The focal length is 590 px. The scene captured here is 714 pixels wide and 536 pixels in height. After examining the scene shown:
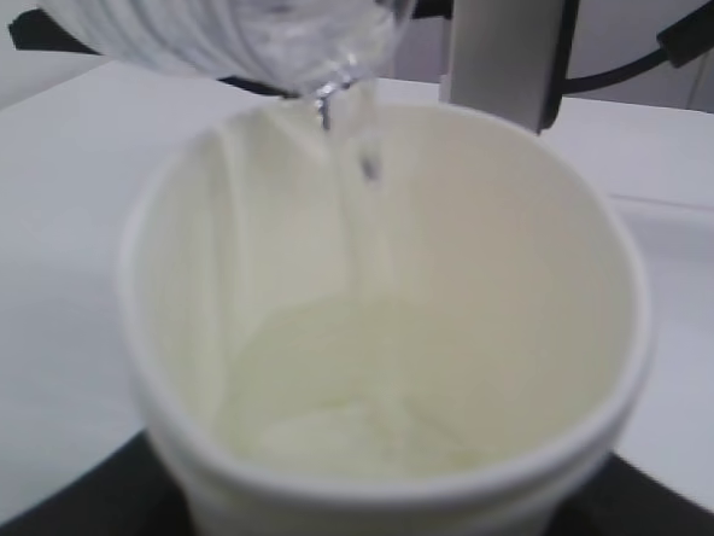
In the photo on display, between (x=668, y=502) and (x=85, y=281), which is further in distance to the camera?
(x=85, y=281)

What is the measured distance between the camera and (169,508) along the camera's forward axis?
0.074 metres

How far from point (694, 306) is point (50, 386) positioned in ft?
0.937

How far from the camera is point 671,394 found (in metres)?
0.238

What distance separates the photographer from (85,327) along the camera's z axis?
264 mm

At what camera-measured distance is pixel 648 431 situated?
22.3 centimetres

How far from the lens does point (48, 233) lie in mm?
329

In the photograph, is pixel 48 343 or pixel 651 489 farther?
pixel 48 343

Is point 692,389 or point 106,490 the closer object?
point 106,490

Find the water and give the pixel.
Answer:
[346, 151]

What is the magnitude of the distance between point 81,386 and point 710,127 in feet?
1.611

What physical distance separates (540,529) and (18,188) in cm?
38.3

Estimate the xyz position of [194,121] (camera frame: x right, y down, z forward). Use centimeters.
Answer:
(-13.0, -11.8, 47.3)

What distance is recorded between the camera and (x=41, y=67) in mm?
532

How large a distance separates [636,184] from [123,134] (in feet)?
1.204

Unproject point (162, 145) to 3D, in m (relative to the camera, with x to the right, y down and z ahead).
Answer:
(-0.142, -0.090, 0.431)

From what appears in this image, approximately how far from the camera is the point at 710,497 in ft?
0.653

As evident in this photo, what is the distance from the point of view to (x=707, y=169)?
1.356ft
